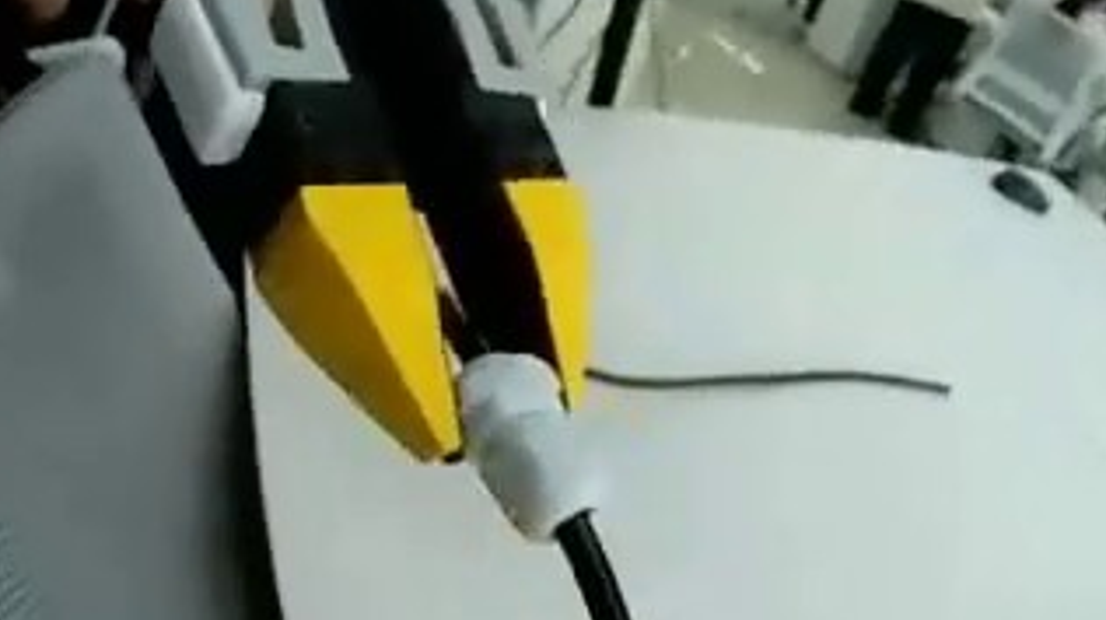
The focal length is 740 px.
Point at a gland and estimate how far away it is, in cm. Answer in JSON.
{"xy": [523, 432], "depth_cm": 12.0}
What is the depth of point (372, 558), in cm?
28.9
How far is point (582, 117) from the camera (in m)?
0.69
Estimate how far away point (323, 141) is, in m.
0.12
